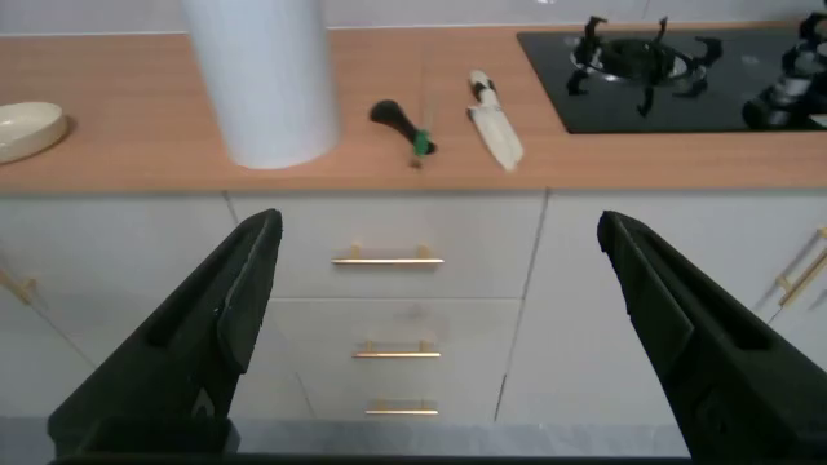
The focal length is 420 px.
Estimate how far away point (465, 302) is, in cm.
63.8
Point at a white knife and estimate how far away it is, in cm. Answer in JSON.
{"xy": [492, 119], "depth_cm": 53.9}
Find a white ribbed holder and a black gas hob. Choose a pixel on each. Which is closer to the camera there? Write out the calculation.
White ribbed holder: at (262, 79), depth ≈ 42.1 cm
Black gas hob: at (672, 71), depth ≈ 64.8 cm
Depths: 42.1 < 64.8
Closer to the camera: white ribbed holder
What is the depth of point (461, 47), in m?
0.77
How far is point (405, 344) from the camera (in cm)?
71.2
